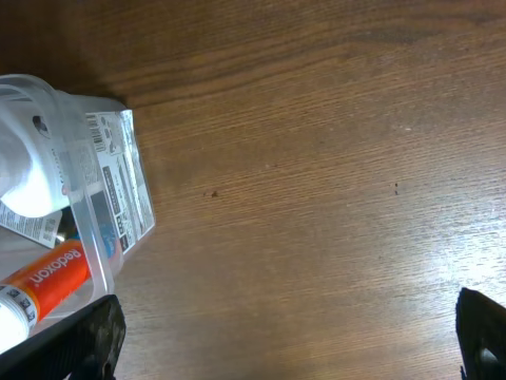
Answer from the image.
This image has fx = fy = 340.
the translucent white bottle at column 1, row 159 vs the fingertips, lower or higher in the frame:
higher
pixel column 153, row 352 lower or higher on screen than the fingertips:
lower
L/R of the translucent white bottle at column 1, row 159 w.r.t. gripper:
left
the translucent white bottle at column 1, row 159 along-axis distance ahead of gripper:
0.076 meters
